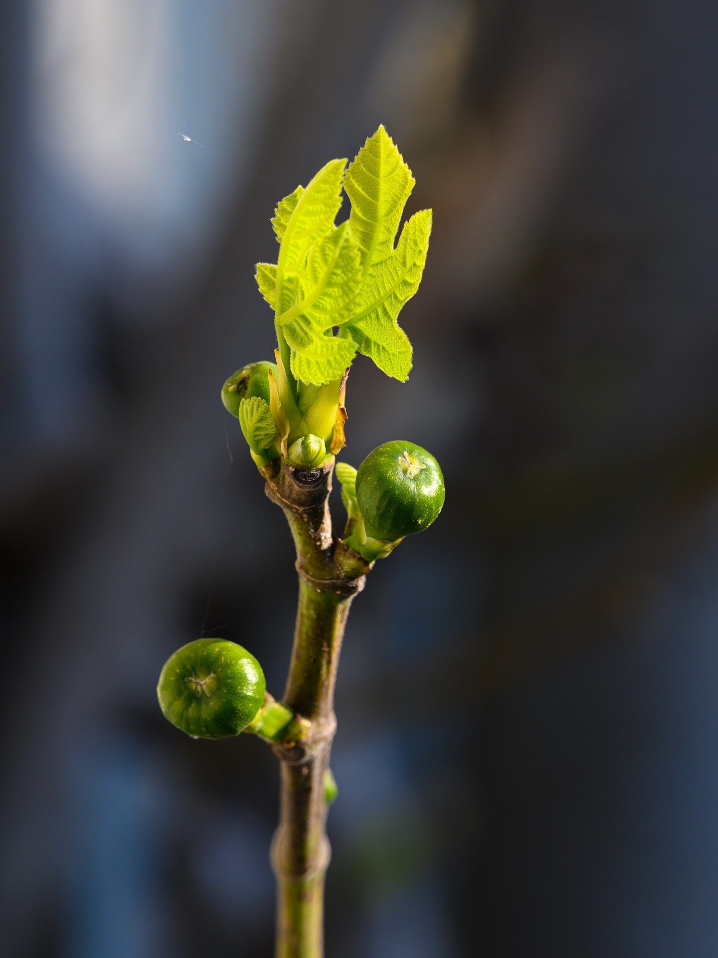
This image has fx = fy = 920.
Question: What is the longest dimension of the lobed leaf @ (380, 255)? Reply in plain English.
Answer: It's 39 millimeters long.

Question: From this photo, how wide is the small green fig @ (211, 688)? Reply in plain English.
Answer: roughly 18 millimeters

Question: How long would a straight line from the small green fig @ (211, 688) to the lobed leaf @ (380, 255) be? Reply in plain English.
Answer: approx 80 millimeters

